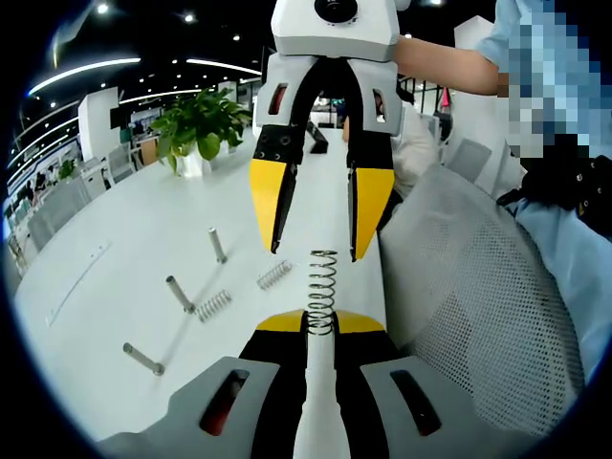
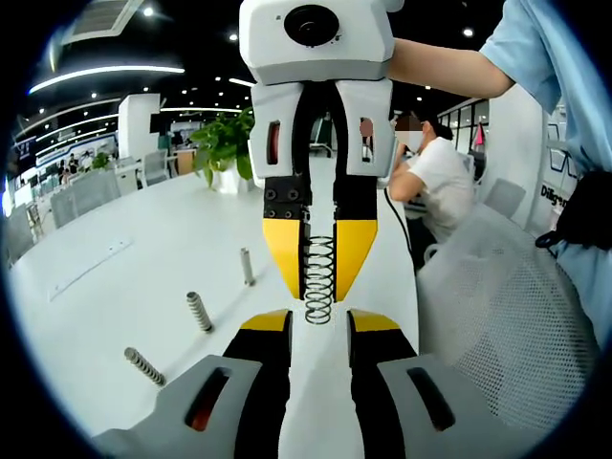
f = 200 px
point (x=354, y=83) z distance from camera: 9 cm.
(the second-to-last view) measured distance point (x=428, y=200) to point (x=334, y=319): 23 cm.
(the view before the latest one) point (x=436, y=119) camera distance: 139 cm.
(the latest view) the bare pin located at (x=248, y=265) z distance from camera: 26 cm.
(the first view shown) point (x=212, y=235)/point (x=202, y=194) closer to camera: Point (x=212, y=235).
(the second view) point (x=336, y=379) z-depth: 15 cm.
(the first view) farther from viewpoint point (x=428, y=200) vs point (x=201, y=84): Point (x=201, y=84).
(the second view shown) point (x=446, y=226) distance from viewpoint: 81 cm.
